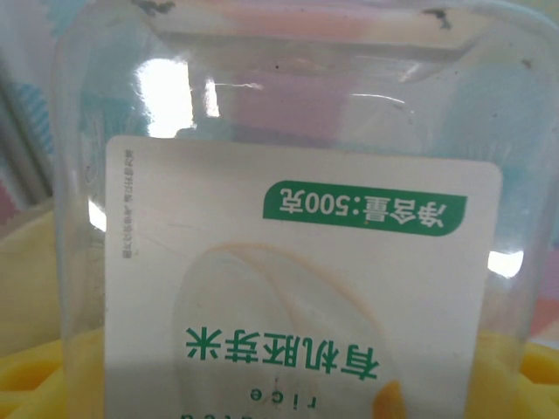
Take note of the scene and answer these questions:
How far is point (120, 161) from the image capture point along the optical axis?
76 mm

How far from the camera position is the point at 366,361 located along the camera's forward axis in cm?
7.5

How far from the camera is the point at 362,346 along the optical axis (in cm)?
7.5

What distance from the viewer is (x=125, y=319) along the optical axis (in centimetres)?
7.8

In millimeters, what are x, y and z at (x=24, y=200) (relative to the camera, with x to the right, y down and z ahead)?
(-307, -13, 418)

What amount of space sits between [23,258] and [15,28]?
0.689 feet

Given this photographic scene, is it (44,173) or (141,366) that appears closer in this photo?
(141,366)

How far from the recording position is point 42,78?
33.9 cm

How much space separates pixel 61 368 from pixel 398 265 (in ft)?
0.242

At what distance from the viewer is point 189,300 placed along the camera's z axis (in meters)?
0.077

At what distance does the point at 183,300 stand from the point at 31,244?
26.3cm

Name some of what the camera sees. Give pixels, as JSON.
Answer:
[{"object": "clear bottle", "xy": [297, 287]}]

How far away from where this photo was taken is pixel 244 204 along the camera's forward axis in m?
0.075

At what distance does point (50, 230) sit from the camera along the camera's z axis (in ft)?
0.926

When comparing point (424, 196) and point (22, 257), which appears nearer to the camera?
point (424, 196)

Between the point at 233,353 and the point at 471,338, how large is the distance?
51 millimetres

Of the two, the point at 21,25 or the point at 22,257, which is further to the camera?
the point at 21,25

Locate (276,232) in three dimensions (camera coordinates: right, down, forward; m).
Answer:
(0.000, 0.005, 0.075)
